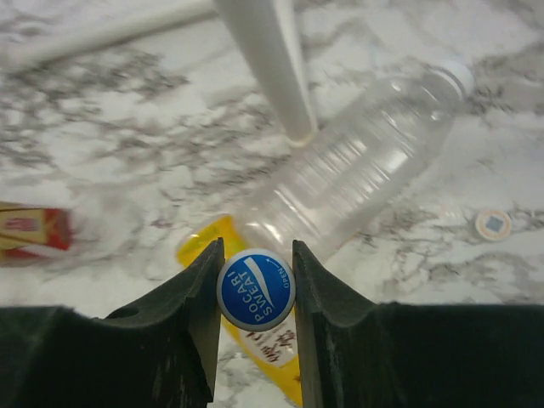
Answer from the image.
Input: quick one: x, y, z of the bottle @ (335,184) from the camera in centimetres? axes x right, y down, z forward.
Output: (4.8, -1.7, 26.5)
